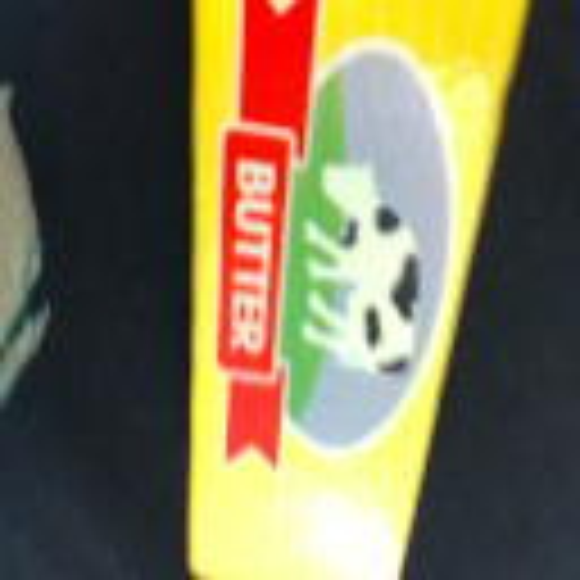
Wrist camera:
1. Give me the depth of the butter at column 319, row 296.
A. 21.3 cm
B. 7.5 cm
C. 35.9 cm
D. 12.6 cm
B.
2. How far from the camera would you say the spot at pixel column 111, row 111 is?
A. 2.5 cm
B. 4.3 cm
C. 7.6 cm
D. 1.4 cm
C.
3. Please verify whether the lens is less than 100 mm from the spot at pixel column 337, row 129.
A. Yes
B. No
A.
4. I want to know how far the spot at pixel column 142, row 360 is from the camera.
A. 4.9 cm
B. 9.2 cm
B.
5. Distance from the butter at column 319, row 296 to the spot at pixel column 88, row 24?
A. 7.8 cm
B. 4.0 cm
B.
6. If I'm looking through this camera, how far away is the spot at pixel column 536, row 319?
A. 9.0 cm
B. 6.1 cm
A.
